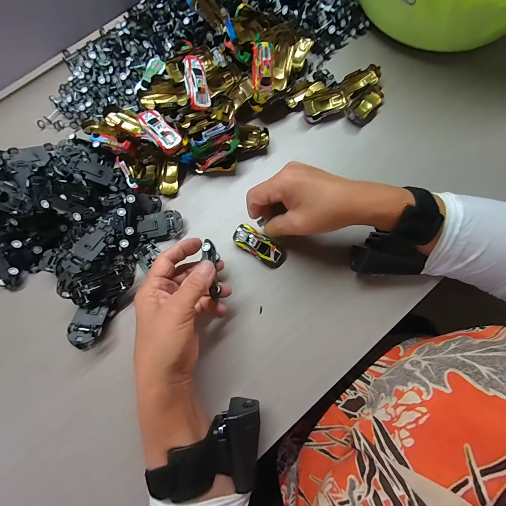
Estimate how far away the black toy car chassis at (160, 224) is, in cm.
31.9
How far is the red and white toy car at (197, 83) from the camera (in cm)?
32.4
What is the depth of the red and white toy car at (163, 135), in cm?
31.0
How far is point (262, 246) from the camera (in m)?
0.296
